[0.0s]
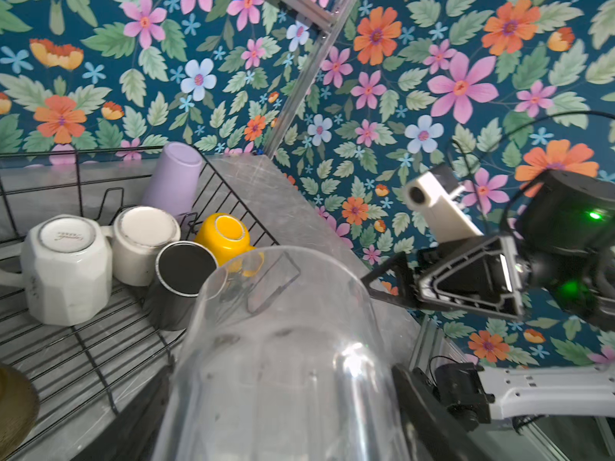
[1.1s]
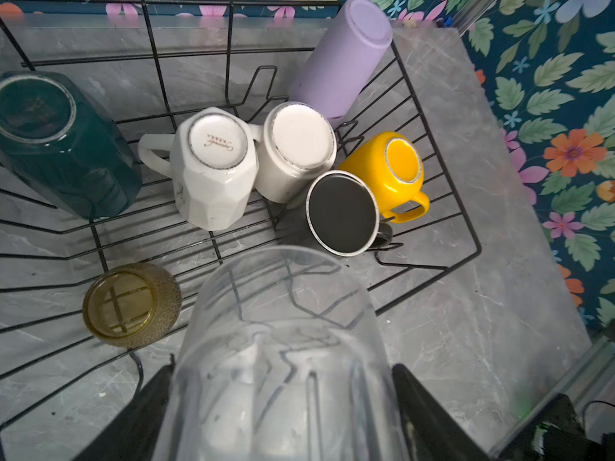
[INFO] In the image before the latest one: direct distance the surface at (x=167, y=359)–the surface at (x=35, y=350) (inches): 6
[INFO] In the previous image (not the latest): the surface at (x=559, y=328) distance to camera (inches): 26
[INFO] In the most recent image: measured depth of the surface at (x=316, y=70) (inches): 12
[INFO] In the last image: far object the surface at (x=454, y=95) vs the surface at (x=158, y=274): surface at (x=454, y=95)
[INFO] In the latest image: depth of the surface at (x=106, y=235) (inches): 10
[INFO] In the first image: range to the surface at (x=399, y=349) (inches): 25
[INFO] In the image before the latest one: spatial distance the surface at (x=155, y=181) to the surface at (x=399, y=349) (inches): 25
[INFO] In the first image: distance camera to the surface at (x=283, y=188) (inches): 32
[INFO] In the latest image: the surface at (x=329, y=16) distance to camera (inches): 19
